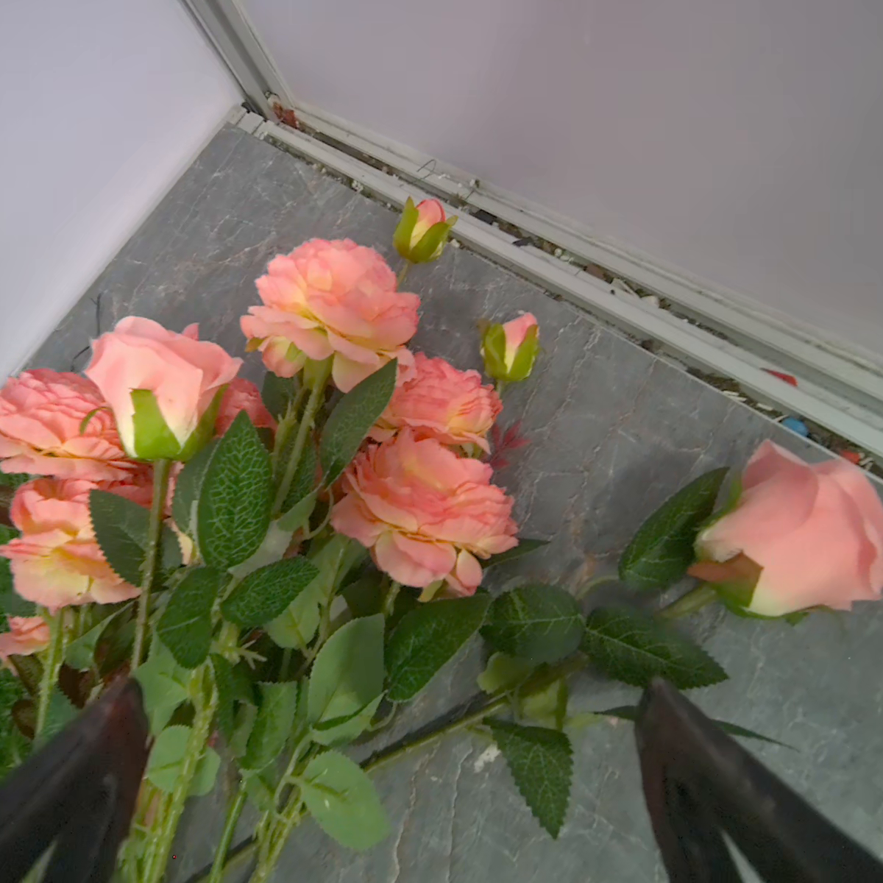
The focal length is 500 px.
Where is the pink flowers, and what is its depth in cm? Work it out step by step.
Pixel: (333, 305)
Opposite edges: (258, 290), (412, 336)
Apparent span = sqrt((412 - 258)**2 + (336 - 290)**2) = 161 px
True span ~ 6.6 cm
Depth = focal length * true span / apparent span = 500 * 6.6 / 161 = 20.5 cm
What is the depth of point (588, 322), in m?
0.27
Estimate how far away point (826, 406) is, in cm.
22.9
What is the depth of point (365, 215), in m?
0.35
